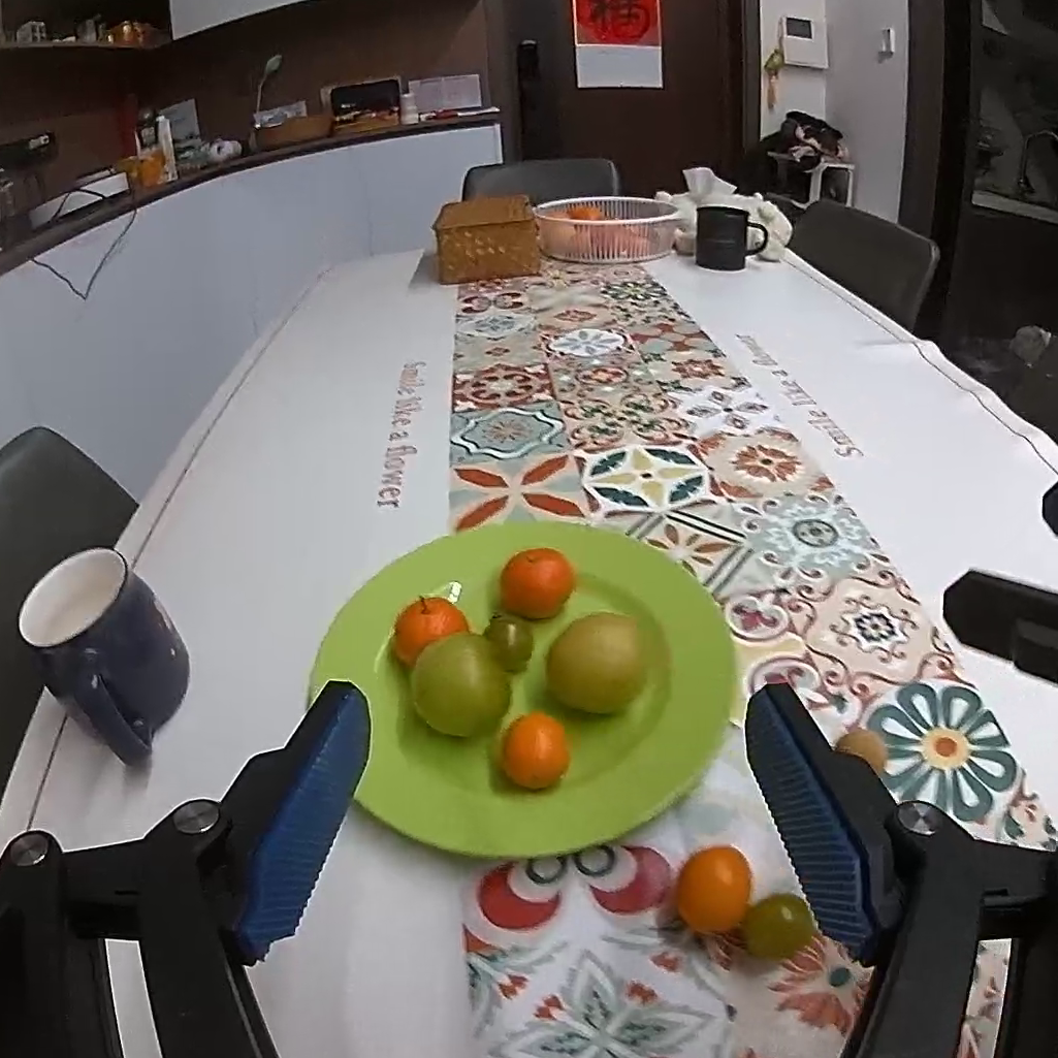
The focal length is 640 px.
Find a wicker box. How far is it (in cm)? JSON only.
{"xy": [488, 239], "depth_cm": 88.6}
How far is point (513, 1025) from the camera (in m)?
0.19
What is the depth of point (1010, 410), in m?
0.55
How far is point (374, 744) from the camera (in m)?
0.28
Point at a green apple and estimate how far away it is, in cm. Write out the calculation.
Position in the image: (462, 683)
Edges: (431, 643), (488, 734)
Apparent size = sqrt((488 - 431)^2 + (734 - 643)^2) = 107 px
Physical size: about 5.0 cm
Depth = focal length * physical size / apparent size = 640 * 5.0 / 107 = 29.9 cm
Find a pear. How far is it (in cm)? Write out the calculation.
Position in the image: (597, 663)
Edges: (545, 663), (649, 663)
Apparent size = 649 - 545 = 104 px
Physical size: about 4.8 cm
Depth = focal length * physical size / apparent size = 640 * 4.8 / 104 = 29.5 cm
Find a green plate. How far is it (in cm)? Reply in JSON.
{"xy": [669, 756], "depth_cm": 27.2}
